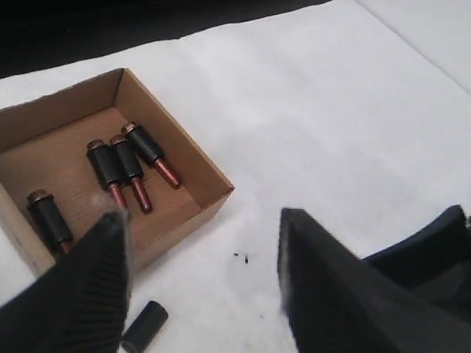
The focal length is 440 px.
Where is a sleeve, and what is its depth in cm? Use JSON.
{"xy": [144, 329], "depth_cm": 29.8}
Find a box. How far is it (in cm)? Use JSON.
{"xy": [183, 150], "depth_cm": 37.4}
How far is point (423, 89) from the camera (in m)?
0.606
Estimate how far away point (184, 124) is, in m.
0.439
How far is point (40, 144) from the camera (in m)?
0.374
